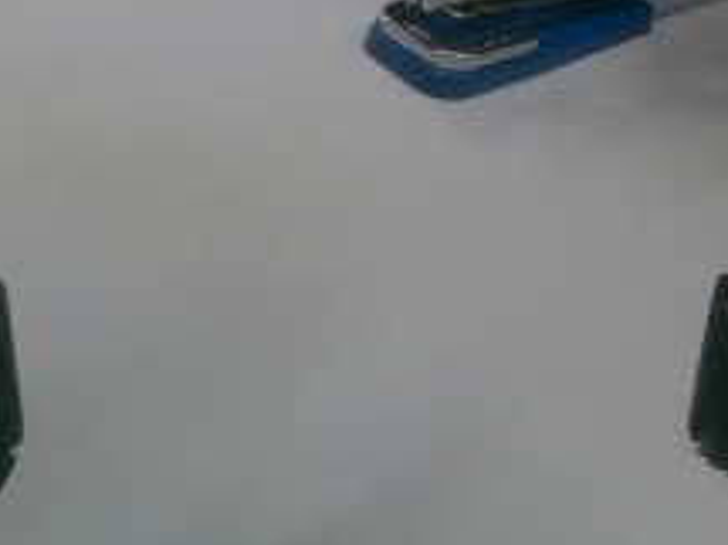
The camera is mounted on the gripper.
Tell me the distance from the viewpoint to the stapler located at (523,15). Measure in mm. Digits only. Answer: 305
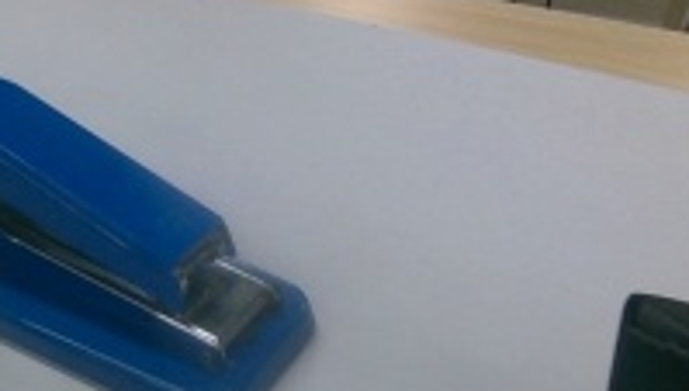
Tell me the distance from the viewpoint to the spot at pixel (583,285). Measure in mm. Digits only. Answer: 221
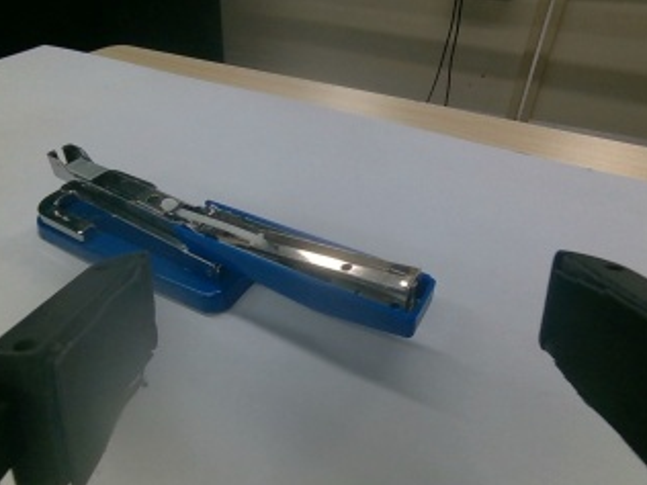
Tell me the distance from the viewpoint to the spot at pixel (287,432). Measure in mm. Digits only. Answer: 157
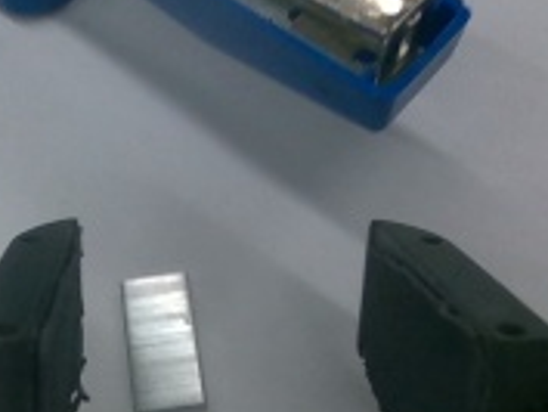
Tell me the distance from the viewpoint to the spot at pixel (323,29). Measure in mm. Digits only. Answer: 112
